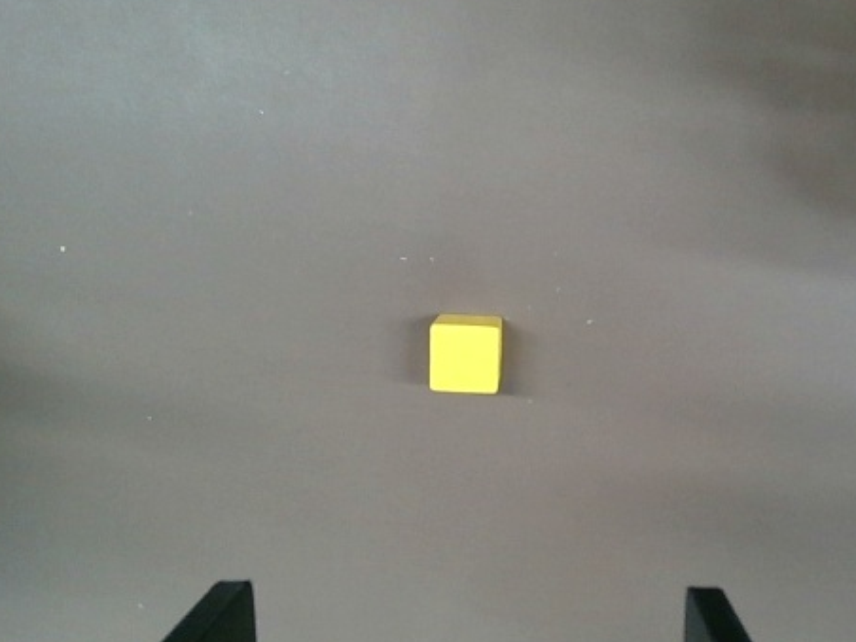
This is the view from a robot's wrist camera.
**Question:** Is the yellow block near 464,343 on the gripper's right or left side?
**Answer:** left

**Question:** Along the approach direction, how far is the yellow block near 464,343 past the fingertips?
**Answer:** about 14.2 inches

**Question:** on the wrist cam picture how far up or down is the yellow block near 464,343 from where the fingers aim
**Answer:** 0.6 inches up

